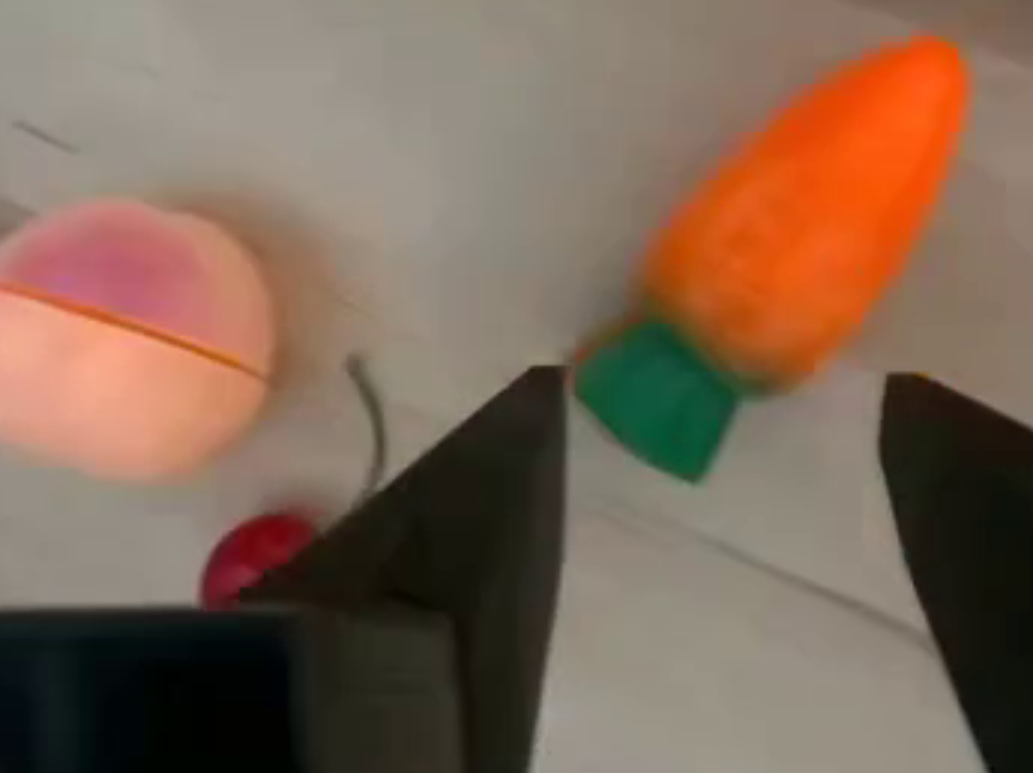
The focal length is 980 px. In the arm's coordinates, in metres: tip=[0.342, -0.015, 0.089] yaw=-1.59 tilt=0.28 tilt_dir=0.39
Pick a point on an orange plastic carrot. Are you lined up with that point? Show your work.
Orange plastic carrot: at (797, 241)
Spot straight below the gripper: (722, 317)
Error right in the image ≈ 0.013 m
Error up in the image ≈ 0.014 m
Image right, in the arm's axes = (cos(yaw), sin(yaw)) = (cos(-1.59), sin(-1.59)) = (-0.019, -1.000)
Image up, in the arm's axes = (-sin(yaw), cos(yaw)) = (1.000, -0.019)
Move = error right × image right + error up × image up = 0.013 × (-0.019, -1.000) + 0.014 × (1.000, -0.019) = (0.014, -0.013) m
Goal = tip + move = (0.342, -0.015) + (0.014, -0.013) = (0.356, -0.028) m
Distance to move = √(0.014² + (-0.013)²) = 0.019 m
Lined up (within 0.02 m)? 0.019 < 0.02, so yes
